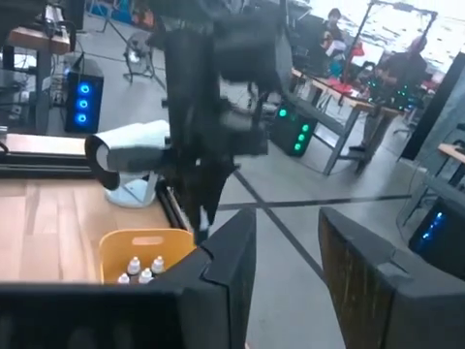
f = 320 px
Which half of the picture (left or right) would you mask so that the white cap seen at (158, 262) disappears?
left
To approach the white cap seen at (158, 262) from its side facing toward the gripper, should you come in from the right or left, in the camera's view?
right
